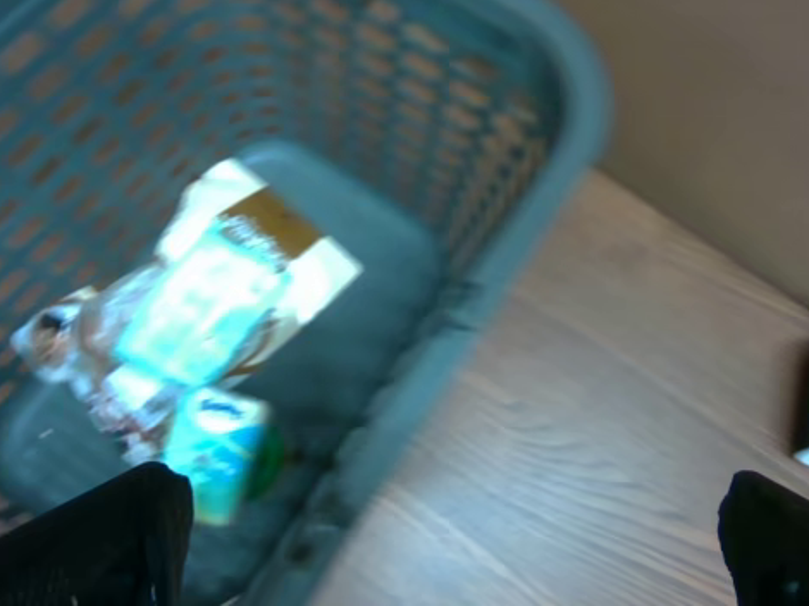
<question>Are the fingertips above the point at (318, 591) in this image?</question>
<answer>yes</answer>
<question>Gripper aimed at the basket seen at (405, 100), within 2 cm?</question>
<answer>no</answer>
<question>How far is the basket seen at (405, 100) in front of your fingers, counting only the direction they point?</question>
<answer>330 mm</answer>
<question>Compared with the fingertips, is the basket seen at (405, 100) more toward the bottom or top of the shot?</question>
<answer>top</answer>
